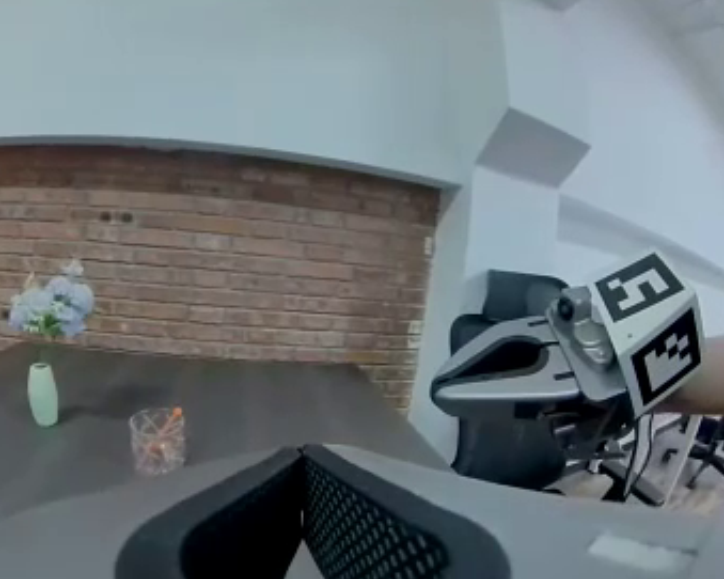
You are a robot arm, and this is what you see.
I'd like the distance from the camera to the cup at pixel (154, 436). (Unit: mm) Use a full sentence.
Along the camera's viewing axis, the cup at pixel (154, 436) is 422 mm out.
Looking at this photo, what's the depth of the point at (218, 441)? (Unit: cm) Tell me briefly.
The depth of the point at (218, 441) is 56.6 cm.
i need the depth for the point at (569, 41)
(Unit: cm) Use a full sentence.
The point at (569, 41) lies at roughly 91.0 cm from the camera.
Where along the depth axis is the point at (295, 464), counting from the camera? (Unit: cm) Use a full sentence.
The camera is separated from the point at (295, 464) by 9.8 cm.
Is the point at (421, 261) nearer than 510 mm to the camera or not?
No.
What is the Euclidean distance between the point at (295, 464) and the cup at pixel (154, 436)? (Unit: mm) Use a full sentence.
The direct distance between the point at (295, 464) and the cup at pixel (154, 436) works out to 478 mm.
